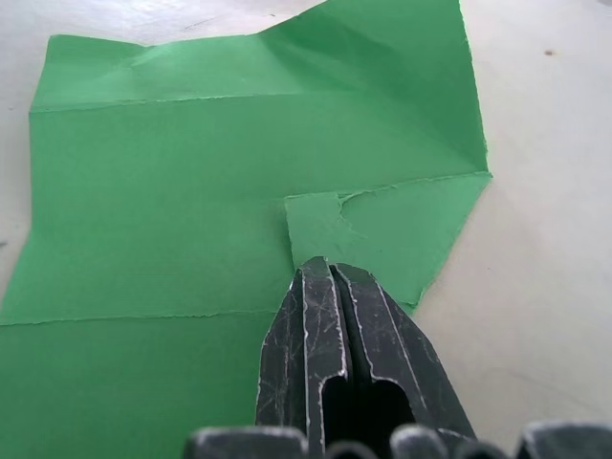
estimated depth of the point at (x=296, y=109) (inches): 5.8
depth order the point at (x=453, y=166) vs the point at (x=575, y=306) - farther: point at (x=453, y=166)
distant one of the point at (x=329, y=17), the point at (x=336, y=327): point at (x=329, y=17)
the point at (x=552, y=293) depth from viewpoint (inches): 4.6
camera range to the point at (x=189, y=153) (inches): 5.3
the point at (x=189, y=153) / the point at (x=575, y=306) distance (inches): 5.4
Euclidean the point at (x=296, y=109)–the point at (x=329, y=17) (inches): 1.7
